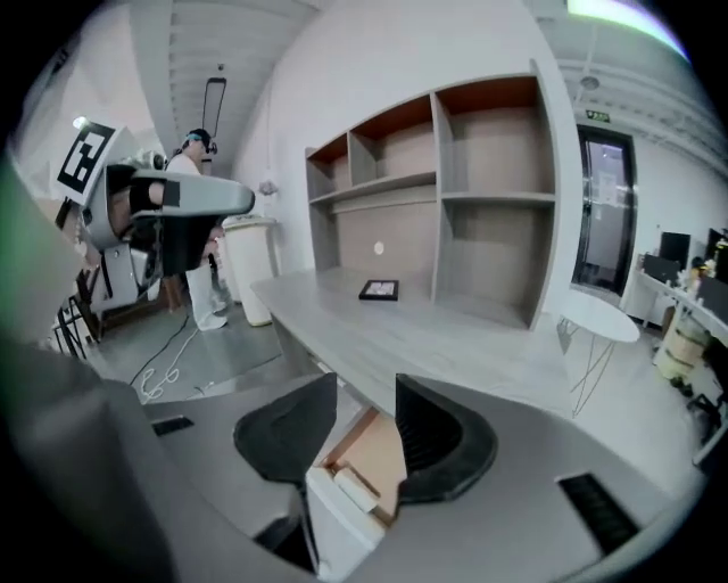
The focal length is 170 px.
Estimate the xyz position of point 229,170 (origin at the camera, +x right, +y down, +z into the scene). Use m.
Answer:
(-3.055, -2.696, 2.725)

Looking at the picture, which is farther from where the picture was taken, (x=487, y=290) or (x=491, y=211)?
(x=487, y=290)

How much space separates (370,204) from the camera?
0.667 metres

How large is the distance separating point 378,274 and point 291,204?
964mm

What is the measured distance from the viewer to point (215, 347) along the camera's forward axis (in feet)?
3.024

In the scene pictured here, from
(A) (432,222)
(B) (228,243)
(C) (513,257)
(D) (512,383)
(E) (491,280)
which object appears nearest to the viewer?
(D) (512,383)

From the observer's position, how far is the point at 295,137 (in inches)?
36.10

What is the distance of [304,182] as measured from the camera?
0.985 meters

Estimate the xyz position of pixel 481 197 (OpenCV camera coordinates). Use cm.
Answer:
(25.1, -20.7, 31.0)

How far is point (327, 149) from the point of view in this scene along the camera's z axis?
60.8 cm

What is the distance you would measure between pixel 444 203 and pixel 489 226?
0.160 m

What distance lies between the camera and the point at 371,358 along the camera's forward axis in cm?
29.2

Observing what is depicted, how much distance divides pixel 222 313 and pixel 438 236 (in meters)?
1.949

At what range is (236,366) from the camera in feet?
2.597

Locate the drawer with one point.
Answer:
(374, 456)

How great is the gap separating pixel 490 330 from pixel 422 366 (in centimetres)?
19.7

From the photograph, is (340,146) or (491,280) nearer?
(491,280)

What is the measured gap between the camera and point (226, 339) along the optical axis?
40.22 inches
